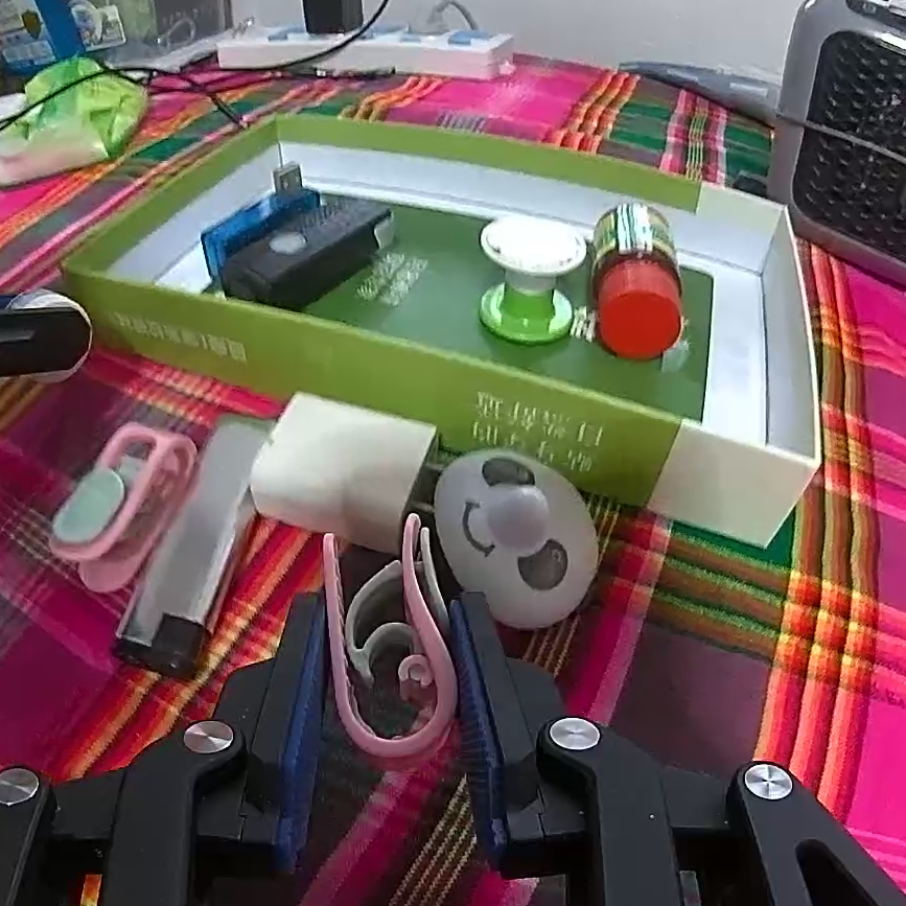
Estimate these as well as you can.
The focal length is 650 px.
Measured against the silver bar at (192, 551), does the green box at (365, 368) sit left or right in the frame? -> Right
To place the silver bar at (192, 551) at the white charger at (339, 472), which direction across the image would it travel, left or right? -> Right
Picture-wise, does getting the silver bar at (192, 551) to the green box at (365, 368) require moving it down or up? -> Up
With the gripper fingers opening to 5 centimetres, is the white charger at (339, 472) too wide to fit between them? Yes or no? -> No
